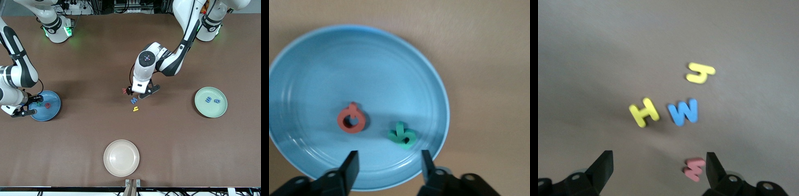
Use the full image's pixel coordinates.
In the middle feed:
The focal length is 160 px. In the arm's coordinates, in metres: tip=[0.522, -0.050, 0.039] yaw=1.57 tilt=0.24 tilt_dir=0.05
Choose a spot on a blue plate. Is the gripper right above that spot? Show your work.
Blue plate: pixel (306, 53)
Spot straight below the gripper: (390, 138)
Offset right in the picture: about -0.078 m
Offset up in the picture: about 0.102 m
Picture right, in the arm's axes = (cos(yaw), sin(yaw)) = (cos(1.57), sin(1.57)) = (0.001, 1.000)
Picture up, in the arm's axes = (-sin(yaw), cos(yaw)) = (-1.000, 0.001)
Move = offset right * picture right + offset up * picture up = -0.078 * (0.001, 1.000) + 0.102 * (-1.000, 0.001) = (-0.102, -0.078) m
Goal = tip + move = (0.522, -0.050) + (-0.102, -0.078) = (0.420, -0.128) m
Length of the move = sqrt((-0.102)^2 + (-0.078)^2) = 0.128 m
Lined up (within 0.02 m)? 0.128 >= 0.02, so no
